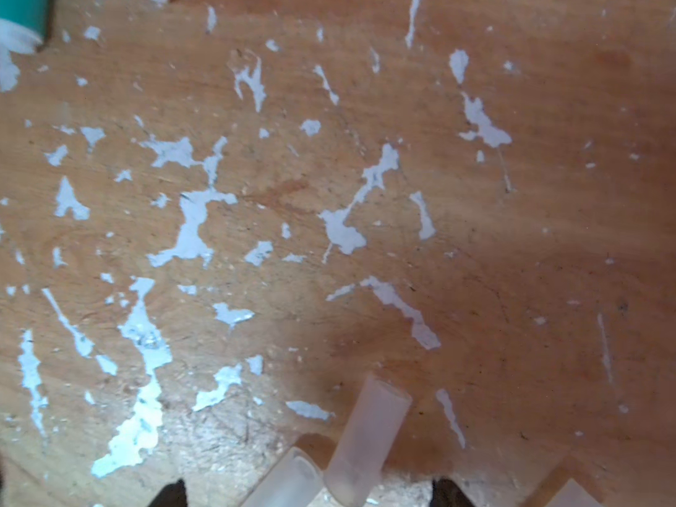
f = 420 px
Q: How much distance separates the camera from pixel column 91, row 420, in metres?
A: 0.146 m
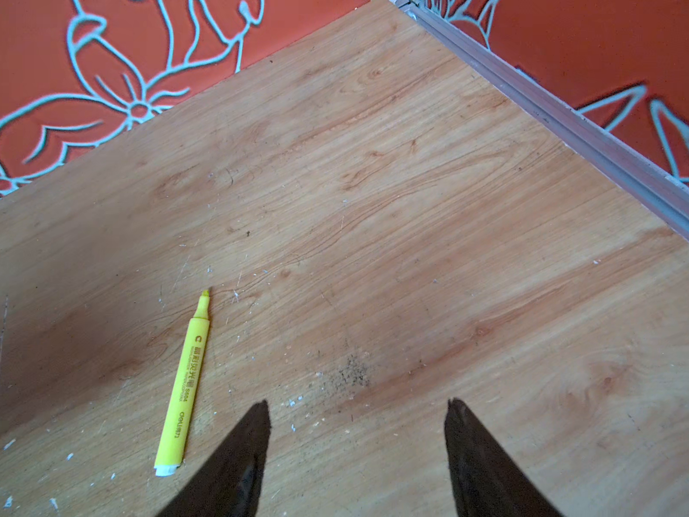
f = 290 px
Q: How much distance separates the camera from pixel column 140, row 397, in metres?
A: 0.242 m
